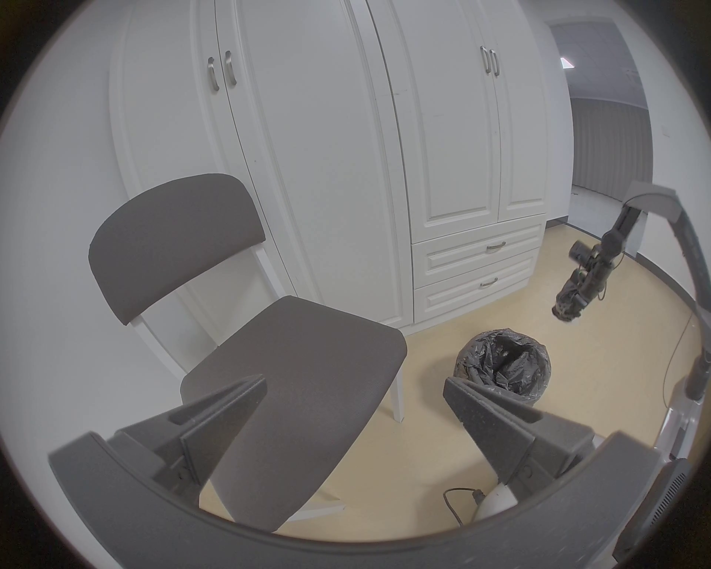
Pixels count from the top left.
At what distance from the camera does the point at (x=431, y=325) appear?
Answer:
It's about 84.7 cm away.
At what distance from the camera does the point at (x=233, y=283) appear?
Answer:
It's about 53.1 cm away.
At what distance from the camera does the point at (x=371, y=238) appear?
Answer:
It's about 56.6 cm away.
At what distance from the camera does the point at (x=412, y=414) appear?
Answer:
It's about 56.0 cm away.
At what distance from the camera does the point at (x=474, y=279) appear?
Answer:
It's about 75.0 cm away.
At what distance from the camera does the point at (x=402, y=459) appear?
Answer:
It's about 44.6 cm away.
